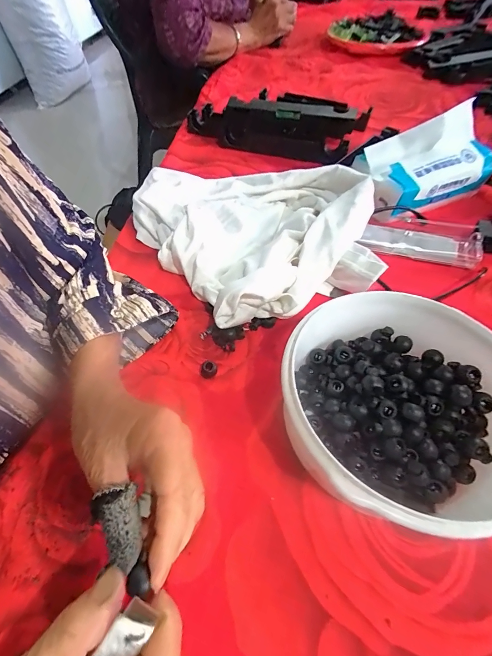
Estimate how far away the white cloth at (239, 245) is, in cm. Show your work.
Edges: (132, 218), (372, 214)
True size ~ 29.1 cm
Size in pixels = sqrt((372 - 132)**2 + (218 - 214)**2) = 240 px
Focal length ~ 320 px
Depth = focal length * true size / size in pixels = 320 * 29.1 / 240 = 38.8 cm
